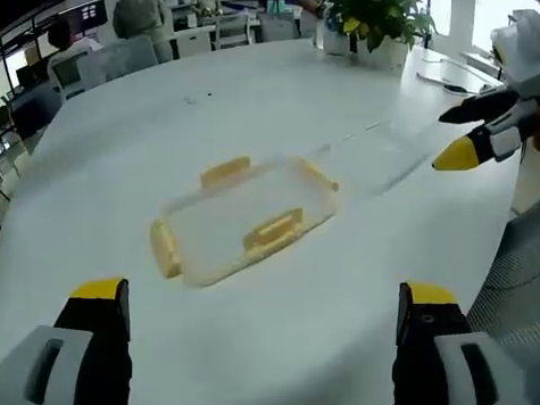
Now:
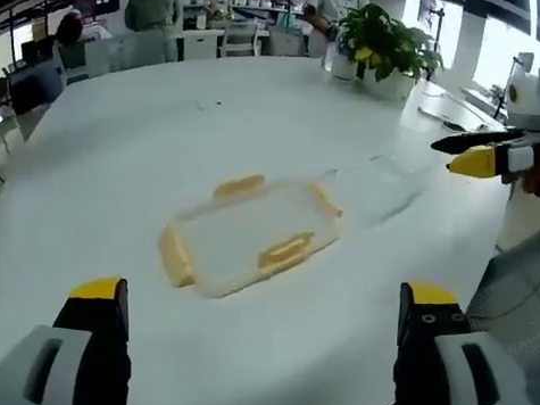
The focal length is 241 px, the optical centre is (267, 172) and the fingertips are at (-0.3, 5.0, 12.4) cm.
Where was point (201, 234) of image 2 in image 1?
[188, 224]
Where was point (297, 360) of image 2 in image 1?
[294, 348]
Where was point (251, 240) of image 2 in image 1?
[239, 223]
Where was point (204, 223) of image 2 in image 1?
[191, 212]
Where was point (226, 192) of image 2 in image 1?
[213, 179]
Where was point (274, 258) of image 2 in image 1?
[263, 239]
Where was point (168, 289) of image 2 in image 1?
[160, 281]
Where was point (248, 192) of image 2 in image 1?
[235, 176]
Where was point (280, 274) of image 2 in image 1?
[272, 256]
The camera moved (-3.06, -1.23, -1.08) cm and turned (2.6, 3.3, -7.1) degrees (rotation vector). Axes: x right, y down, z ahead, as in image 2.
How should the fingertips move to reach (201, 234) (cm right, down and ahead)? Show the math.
In image 1: (188, 224)
Lens distortion: small
Without the rotation = (188, 224) rotated by (-2.6, -3.3, 7.1) degrees = (165, 225)
Shift in x = 165 - 201 = -36 px
Pixels from centre = 165 - 267 = -102 px
Depth = (focal length * move right - pixels from centre * move ahead) / shift = (241 * (-3.06) - (-102) * (-1.08)) / (-36) = (-737.46 - 110.16) / (-36) = -847.62 / (-36) = 23.5 cm
Right of the camera: about -6.7 cm
Down from the camera: about 6.4 cm
From the fingertips = (right, down, depth) - fingertips = (-6.7, 6.4, 23.5) - (-0.3, 5.0, 12.4) = (-6.4, 1.4, 11.1) cm
Between the fingers? no
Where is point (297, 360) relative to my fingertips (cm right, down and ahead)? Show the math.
In image 1: (294, 348)
Lens distortion: too large to triangulate
Estimated depth: about 14.9 cm
Right of the camera: about 2.4 cm
Down from the camera: about 15.1 cm
From the fingertips = (right, down, depth) - fingertips = (2.4, 15.1, 14.9) - (-0.3, 5.0, 12.4) = (2.7, 10.1, 2.5) cm
Between the fingers? no
